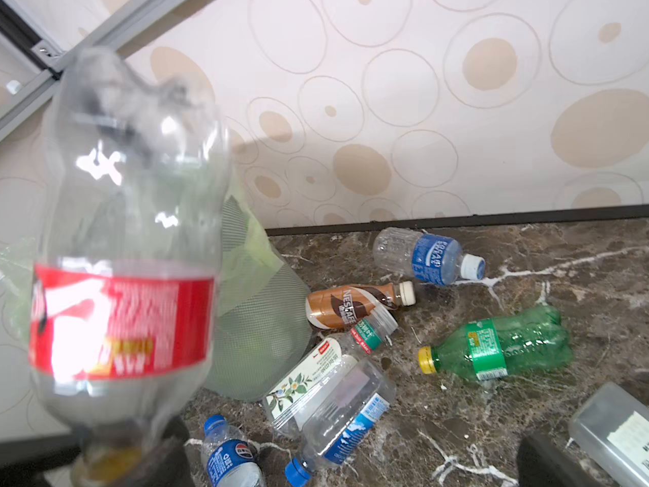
1. With the gripper at the image centre, which of its sides is less likely to bump the whitish red-labelled bottle at column 127, row 266, left or right?
right
2. Reading the picture upward from its lower edge, which comes last, the green bottle at column 500, row 346 or the whitish red-labelled bottle at column 127, row 266?
the whitish red-labelled bottle
3. To bring the white bottle at column 239, row 486 toward the green bottle at column 500, row 346, should the gripper drag it leftward in the image?
no
4. To make 'the whitish red-labelled bottle at column 127, row 266 is ___ the camera than the green bottle at column 500, row 346' true, which would you put in the blank, farther from or closer to?
closer to
5. Rotate the picture 90 degrees anticlockwise: which edge, top or bottom, is the whitish red-labelled bottle at column 127, row 266 now closer to?
bottom
6. Which should a helper touch first if told to work through the objects from left to right in this photo, the green bottle at column 500, row 346 or the white bottle at column 239, row 486?
the white bottle
